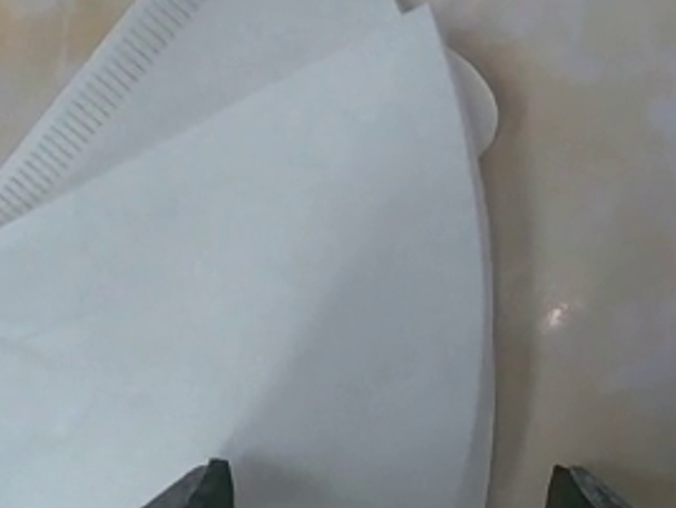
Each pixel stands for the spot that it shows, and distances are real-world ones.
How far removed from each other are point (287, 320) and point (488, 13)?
0.184 feet

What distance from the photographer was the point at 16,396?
0.171 m

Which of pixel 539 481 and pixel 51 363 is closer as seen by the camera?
pixel 539 481

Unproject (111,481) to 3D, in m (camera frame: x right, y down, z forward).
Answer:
(-0.038, 0.038, 0.166)

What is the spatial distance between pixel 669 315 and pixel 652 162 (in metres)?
0.023

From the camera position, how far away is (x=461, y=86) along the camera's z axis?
0.150m

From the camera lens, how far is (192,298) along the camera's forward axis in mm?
162

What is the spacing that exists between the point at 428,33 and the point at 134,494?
0.088 metres

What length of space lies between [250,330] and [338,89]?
40 mm

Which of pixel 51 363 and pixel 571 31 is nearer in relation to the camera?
pixel 571 31

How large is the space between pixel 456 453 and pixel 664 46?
0.223ft

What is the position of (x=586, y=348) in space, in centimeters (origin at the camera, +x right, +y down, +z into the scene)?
(3.8, 1.4, 14.6)

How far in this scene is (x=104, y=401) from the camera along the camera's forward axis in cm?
16.6

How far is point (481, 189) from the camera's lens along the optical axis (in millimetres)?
148

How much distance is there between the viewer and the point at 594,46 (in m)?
0.146

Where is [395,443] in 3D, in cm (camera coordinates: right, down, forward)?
(0.9, 3.0, 15.2)

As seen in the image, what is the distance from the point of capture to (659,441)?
14.3 cm

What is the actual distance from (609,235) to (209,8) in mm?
72

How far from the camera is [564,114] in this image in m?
0.147

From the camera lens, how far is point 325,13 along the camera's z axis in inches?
6.20
